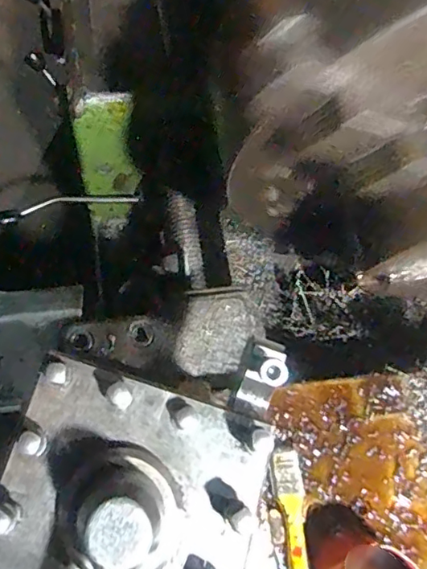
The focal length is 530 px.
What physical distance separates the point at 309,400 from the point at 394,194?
0.695 ft

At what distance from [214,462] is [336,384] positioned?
214 mm

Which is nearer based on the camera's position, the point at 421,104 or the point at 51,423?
the point at 51,423

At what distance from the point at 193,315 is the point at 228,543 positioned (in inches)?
10.44

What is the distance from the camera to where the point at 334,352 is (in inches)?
24.77

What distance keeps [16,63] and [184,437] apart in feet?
4.850

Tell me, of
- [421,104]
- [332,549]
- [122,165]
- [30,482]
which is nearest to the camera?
[30,482]

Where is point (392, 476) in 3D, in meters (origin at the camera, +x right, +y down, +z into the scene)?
(0.141, 0.153, 0.479)

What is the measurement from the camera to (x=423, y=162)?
316 millimetres

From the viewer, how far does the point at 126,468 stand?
0.940 feet

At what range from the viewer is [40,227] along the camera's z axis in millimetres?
1391

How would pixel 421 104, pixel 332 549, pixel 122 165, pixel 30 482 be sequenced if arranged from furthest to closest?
1. pixel 122 165
2. pixel 332 549
3. pixel 421 104
4. pixel 30 482

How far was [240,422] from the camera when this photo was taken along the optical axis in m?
0.313

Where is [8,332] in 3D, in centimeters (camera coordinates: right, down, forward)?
(-21.2, 4.8, 52.9)

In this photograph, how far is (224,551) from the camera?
0.297m

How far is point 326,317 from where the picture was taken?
64.8 cm

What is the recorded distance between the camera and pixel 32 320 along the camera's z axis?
0.533m

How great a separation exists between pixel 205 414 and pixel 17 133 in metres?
1.371

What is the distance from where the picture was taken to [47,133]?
4.806 ft

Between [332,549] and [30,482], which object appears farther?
[332,549]

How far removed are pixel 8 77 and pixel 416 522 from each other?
4.857ft

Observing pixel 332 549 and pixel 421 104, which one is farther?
pixel 332 549

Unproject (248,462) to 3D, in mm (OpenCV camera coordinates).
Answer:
(17, 96, 310)
